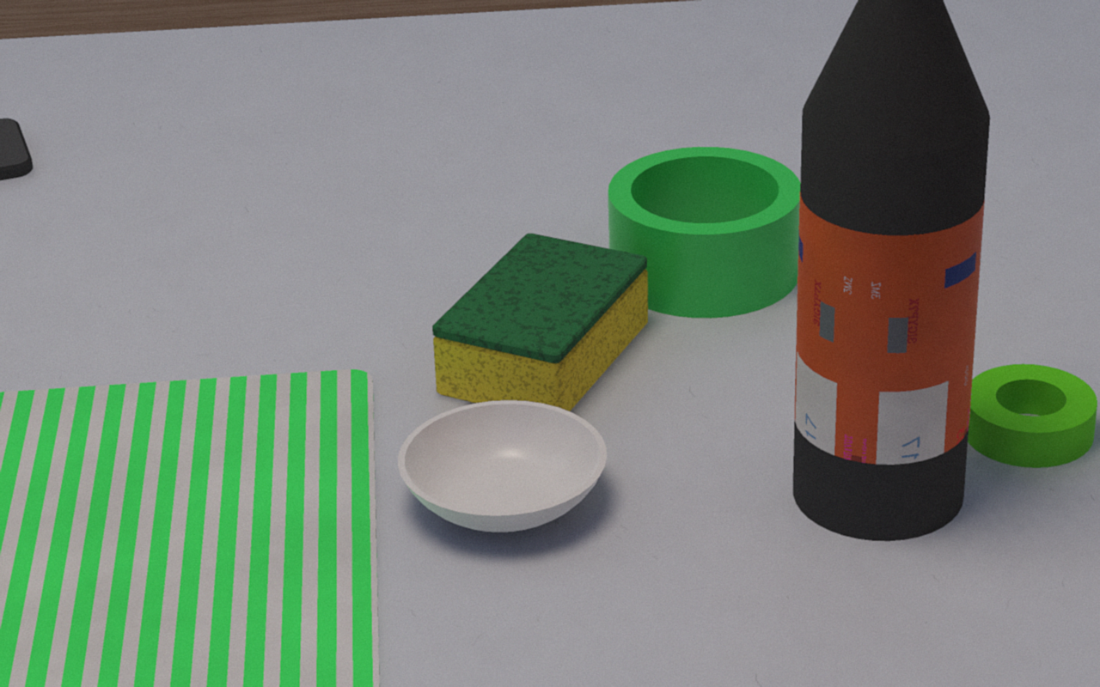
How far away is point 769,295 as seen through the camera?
1.210m

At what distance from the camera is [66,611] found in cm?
100.5

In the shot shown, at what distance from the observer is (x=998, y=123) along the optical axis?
4.557 feet

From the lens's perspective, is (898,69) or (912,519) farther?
(912,519)

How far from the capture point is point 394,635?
98.7 cm

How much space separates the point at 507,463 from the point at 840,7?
1.874 feet

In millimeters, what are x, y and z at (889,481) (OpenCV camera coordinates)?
(145, 59, 1018)

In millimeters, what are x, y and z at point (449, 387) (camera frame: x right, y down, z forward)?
(-48, 21, 1141)

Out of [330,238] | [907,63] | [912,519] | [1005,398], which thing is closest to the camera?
[907,63]

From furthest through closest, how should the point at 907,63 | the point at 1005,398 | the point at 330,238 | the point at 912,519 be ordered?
the point at 330,238
the point at 1005,398
the point at 912,519
the point at 907,63

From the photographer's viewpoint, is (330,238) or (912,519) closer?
(912,519)

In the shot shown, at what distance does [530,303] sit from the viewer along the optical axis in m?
1.144

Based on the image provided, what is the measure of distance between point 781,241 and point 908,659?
0.299m

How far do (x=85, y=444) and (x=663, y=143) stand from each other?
0.419 meters

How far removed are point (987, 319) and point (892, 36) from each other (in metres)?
0.295

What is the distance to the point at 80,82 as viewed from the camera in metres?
1.479

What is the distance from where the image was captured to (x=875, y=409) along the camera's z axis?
1.000m

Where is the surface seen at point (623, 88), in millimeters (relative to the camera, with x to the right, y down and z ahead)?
(45, -155, 1447)

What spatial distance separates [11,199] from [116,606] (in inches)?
15.97

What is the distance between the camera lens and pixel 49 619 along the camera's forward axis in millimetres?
1000

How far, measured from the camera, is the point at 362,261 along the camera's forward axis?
126.7 cm

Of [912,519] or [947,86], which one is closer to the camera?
[947,86]

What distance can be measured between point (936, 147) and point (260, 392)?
1.229 ft
